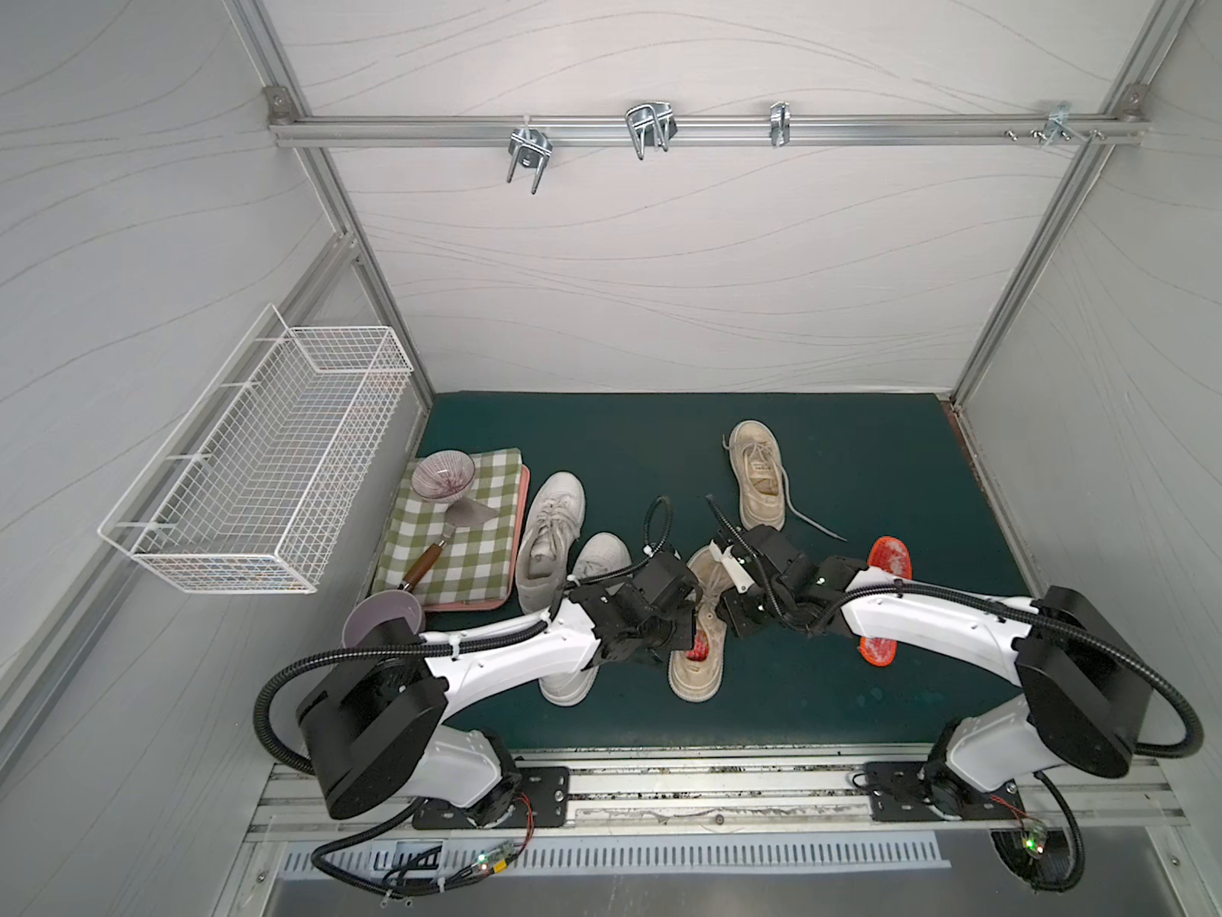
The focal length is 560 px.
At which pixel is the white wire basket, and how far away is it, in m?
(248, 493), 0.688 m
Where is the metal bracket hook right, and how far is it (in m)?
(1058, 121), 0.775 m
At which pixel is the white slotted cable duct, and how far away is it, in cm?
(388, 863), 71.3 cm
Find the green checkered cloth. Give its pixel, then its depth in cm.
(477, 562), 97.6 cm
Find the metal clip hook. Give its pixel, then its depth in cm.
(780, 130), 79.0 cm
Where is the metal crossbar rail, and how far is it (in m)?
(283, 130), 0.780 m
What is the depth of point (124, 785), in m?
0.57
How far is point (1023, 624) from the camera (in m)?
0.47
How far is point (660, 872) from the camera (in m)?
0.70
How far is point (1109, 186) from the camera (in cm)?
85.8
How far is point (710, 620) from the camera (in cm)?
84.4
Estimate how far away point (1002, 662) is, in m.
0.47
